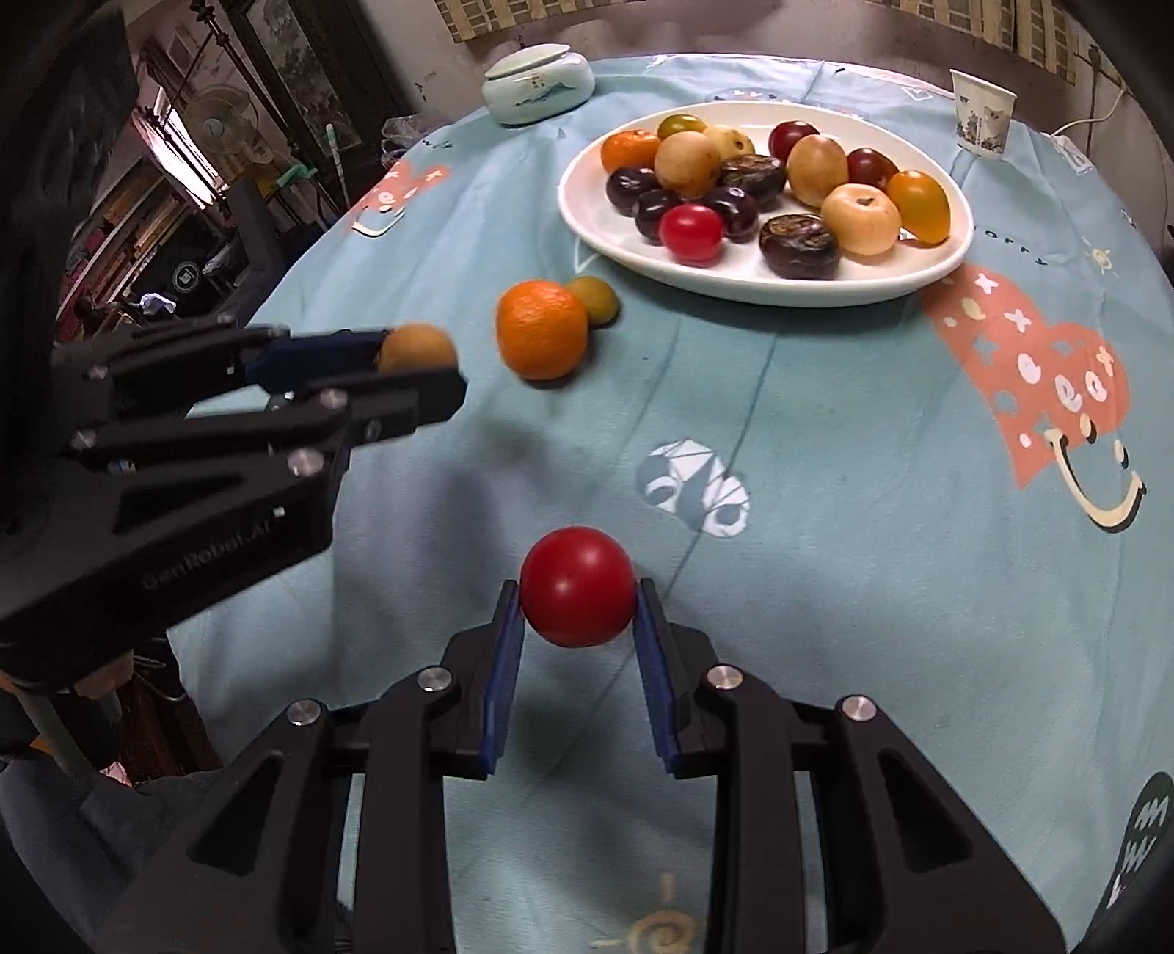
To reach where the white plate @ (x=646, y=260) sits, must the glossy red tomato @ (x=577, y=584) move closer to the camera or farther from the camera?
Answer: farther
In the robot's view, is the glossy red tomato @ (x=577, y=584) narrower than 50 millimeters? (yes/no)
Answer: yes
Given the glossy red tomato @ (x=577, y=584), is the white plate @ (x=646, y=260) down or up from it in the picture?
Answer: up
